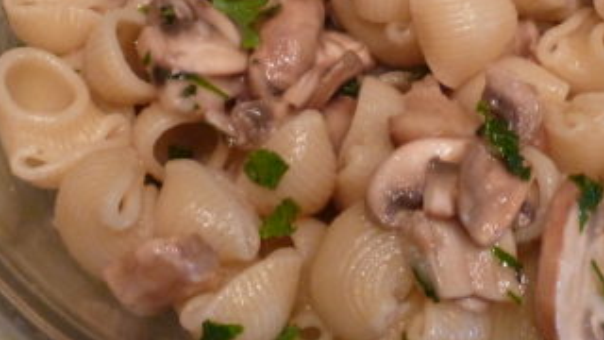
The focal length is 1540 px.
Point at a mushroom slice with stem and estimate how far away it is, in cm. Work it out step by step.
Location: (408, 178)
Edges: (369, 214), (450, 138)
Apparent size = sqrt((450 - 369)^2 + (214 - 138)^2) = 111 px
True size ≈ 2.1 cm
Depth = focal length * true size / apparent size = 1540 * 2.1 / 111 = 29.1 cm
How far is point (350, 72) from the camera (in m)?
0.324
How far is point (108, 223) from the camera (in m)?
0.291
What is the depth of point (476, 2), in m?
0.313
